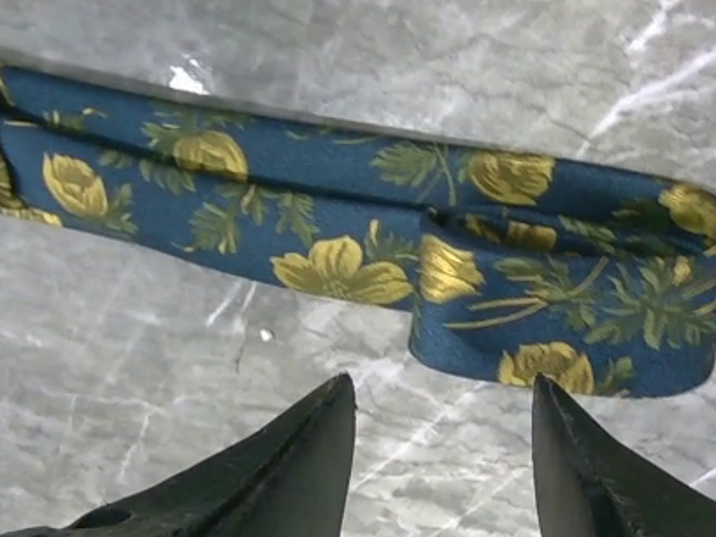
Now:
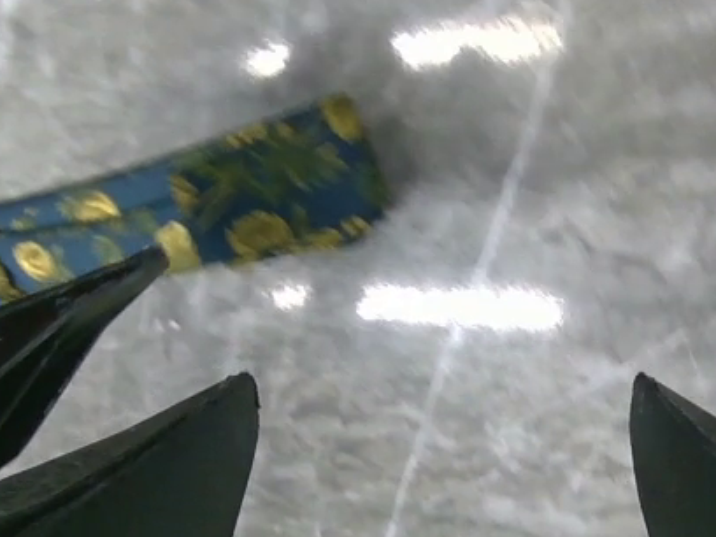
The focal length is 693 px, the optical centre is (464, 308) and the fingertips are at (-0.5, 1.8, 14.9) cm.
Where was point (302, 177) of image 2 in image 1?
[657, 334]
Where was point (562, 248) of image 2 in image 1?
out of view
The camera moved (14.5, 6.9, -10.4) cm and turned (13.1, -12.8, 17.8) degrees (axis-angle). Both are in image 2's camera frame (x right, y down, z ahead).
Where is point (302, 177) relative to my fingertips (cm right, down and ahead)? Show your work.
Match in image 1: (657, 334)
Lens distortion: small
Corrected for the turn = (657, 334) rotated by (-13.1, 12.8, -17.8) degrees = (869, 410)
Shift in x = 869 − 302 = 567 px
Pixels from centre = 869 − 464 = 405 px
Depth = (focal length × move right − pixels from centre × move ahead) / shift = (693 × 14.5 − 405 × (-10.4)) / 567 = (10048.5 − (-4212)) / 567 = 14260.5 / 567 = 25.2 cm
Right of the camera = (x − centre x) × depth / focal length = (302 − 464) × 25.2 / 693 = -5.9 cm
Down from the camera = (y − centre y) × depth / focal length = (177 − 308) × 25.2 / 693 = -4.8 cm
Offset = (right, down, depth) − fingertips = (-5.9, -4.8, 25.2) − (-0.5, 1.8, 14.9) = (-5.4, -6.6, 10.3) cm
Between the fingers? no
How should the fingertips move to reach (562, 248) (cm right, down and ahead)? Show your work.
Match in image 1: out of view, so can't triangulate
Estimated depth ≈ 27.1 cm
Right of the camera = (x − centre x) × depth / focal length = (562 − 464) × 27.1 / 693 = 3.8 cm
Down from the camera = (y − centre y) × depth / focal length = (248 − 308) × 27.1 / 693 = -2.3 cm
Offset = (right, down, depth) − fingertips = (3.8, -2.3, 27.1) − (-0.5, 1.8, 14.9) = (4.3, -4.1, 12.2) cm
Between the fingers? no
